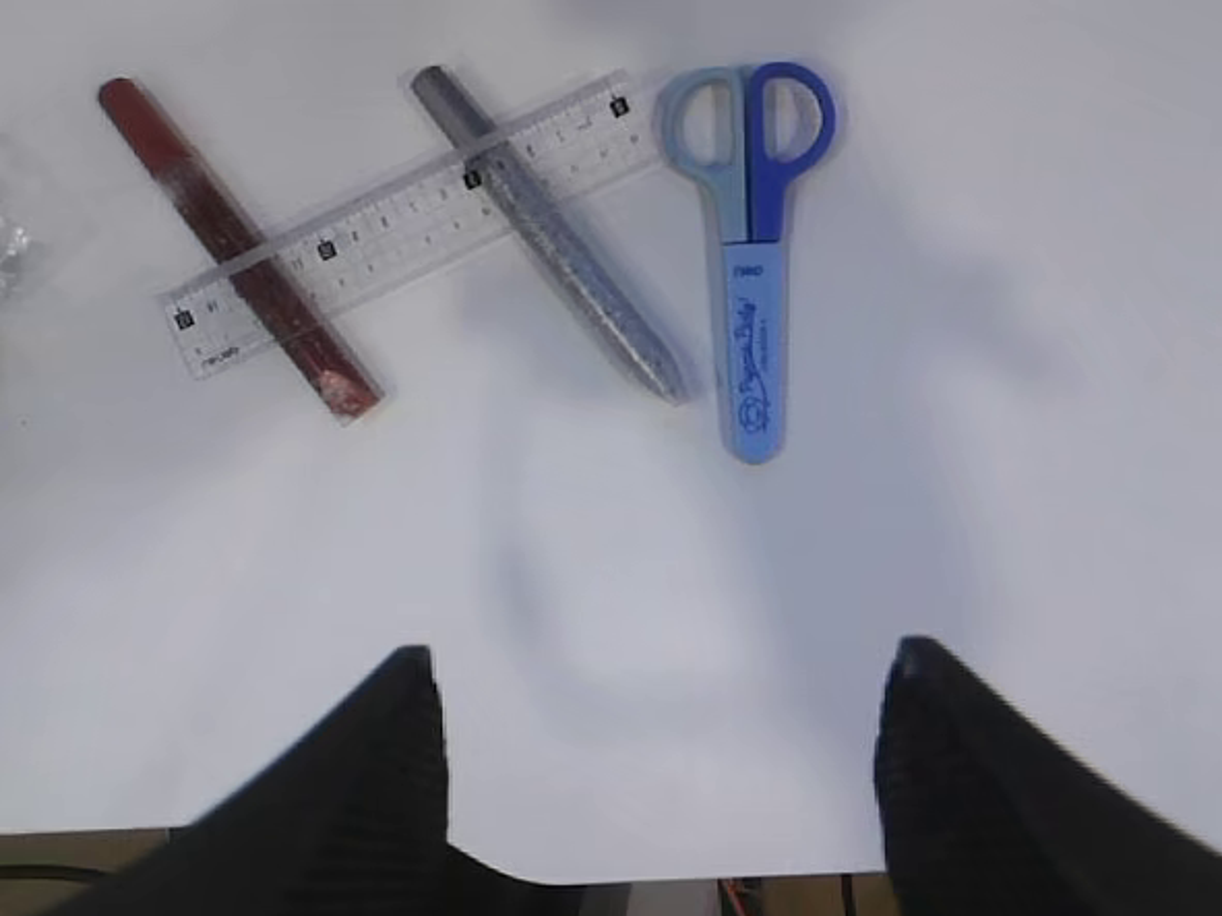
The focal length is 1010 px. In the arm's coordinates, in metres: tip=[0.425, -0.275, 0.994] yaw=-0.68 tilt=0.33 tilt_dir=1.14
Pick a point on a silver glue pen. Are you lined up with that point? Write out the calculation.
Silver glue pen: at (517, 191)
Where the gripper would land: (696, 467)
Offset right in the image ≈ -0.055 m
Offset up in the image ≈ 0.085 m
Image right, in the arm's axes = (cos(yaw), sin(yaw)) = (cos(-0.68), sin(-0.68)) = (0.778, -0.629)
Image up, in the arm's axes = (-sin(yaw), cos(yaw)) = (0.629, 0.778)
Move = offset right * image right + offset up * image up = -0.055 * (0.778, -0.629) + 0.085 * (0.629, 0.778) = (0.011, 0.101) m
Goal = tip + move = (0.425, -0.275) + (0.011, 0.101) = (0.436, -0.174) m
Length of the move = sqrt(0.011^2 + 0.101^2) = 0.102 m
Lined up (within 0.02 m)? 0.102 >= 0.02, so no
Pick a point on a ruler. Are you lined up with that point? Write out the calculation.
Ruler: at (420, 218)
Where the gripper would land: (696, 467)
Offset right in the image ≈ -0.084 m
Offset up in the image ≈ 0.077 m
Image right, in the arm's axes = (cos(yaw), sin(yaw)) = (cos(-0.68), sin(-0.68)) = (0.778, -0.629)
Image up, in the arm's axes = (-sin(yaw), cos(yaw)) = (0.629, 0.778)
Move = offset right * image right + offset up * image up = -0.084 * (0.778, -0.629) + 0.077 * (0.629, 0.778) = (-0.017, 0.113) m
Goal = tip + move = (0.425, -0.275) + (-0.017, 0.113) = (0.408, -0.162) m
Length of the move = sqrt((-0.017)^2 + 0.113^2) = 0.114 m
Lined up (within 0.02 m)? 0.114 >= 0.02, so no
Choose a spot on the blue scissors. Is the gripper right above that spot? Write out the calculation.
Blue scissors: at (747, 187)
Where the gripper would land: (696, 467)
Offset right in the image ≈ 0.016 m
Offset up in the image ≈ 0.087 m
Image right, in the arm's axes = (cos(yaw), sin(yaw)) = (cos(-0.68), sin(-0.68)) = (0.778, -0.629)
Image up, in the arm's axes = (-sin(yaw), cos(yaw)) = (0.629, 0.778)
Move = offset right * image right + offset up * image up = 0.016 * (0.778, -0.629) + 0.087 * (0.629, 0.778) = (0.067, 0.058) m
Goal = tip + move = (0.425, -0.275) + (0.067, 0.058) = (0.492, -0.217) m
Length of the move = sqrt(0.067^2 + 0.058^2) = 0.089 m
Lined up (within 0.02 m)? 0.089 >= 0.02, so no
